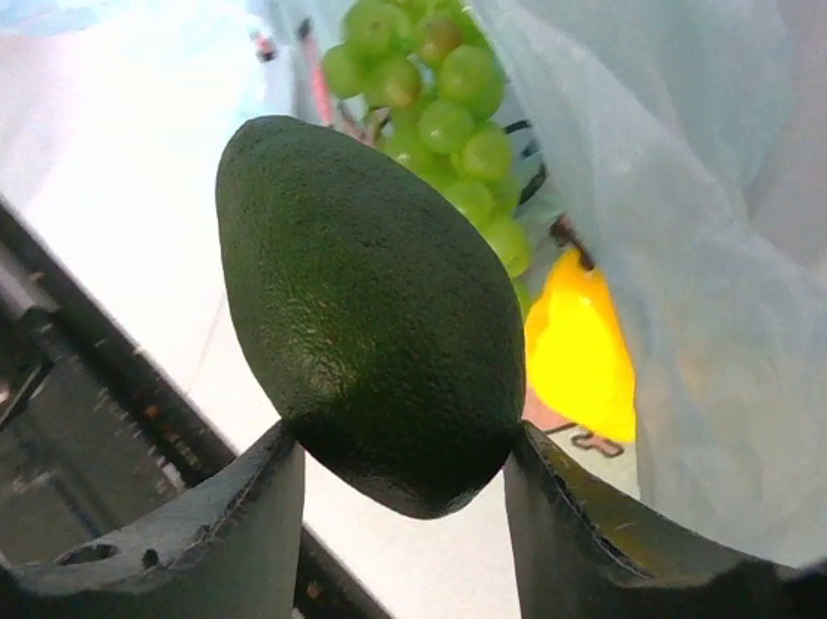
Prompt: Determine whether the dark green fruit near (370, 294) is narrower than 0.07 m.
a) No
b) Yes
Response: b)

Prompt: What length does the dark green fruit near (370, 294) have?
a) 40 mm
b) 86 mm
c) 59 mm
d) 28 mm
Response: b)

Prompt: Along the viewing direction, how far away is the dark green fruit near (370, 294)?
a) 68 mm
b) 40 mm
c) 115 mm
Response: c)

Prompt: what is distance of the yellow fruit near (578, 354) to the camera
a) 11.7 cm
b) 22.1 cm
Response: b)

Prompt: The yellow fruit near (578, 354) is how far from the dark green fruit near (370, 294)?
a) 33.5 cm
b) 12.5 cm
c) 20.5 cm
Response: b)

